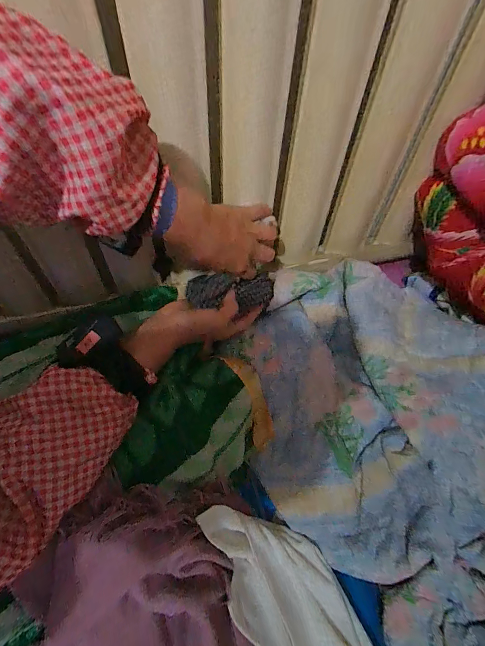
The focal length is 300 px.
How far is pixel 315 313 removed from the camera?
1.571ft

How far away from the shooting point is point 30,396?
25.2 centimetres

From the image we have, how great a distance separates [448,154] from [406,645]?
523 mm

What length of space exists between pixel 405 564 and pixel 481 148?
440 millimetres

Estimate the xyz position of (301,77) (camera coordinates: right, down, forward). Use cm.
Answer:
(5.6, -25.2, 36.3)

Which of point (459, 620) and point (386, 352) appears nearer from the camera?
point (459, 620)

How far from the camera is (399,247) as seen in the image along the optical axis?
1.875 feet

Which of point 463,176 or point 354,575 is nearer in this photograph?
point 354,575

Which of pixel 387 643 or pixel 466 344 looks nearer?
pixel 387 643

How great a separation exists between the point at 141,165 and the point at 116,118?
0.04m

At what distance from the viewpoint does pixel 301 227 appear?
49.6cm

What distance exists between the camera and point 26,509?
0.712 ft

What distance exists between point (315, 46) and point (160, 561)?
530 millimetres

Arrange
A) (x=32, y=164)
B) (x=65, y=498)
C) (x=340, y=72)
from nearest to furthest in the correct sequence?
(x=32, y=164) < (x=65, y=498) < (x=340, y=72)

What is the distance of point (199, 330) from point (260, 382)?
109 millimetres

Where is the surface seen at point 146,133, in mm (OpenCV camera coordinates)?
(-77, -144, 246)

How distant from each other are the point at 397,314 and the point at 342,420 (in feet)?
0.56

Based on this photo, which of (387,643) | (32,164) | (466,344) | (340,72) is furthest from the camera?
(466,344)

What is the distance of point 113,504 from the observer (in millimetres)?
263

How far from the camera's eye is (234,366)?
401 mm

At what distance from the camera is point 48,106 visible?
179mm

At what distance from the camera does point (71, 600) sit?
0.749ft

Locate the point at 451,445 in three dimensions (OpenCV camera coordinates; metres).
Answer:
(0.219, 0.136, 0.342)
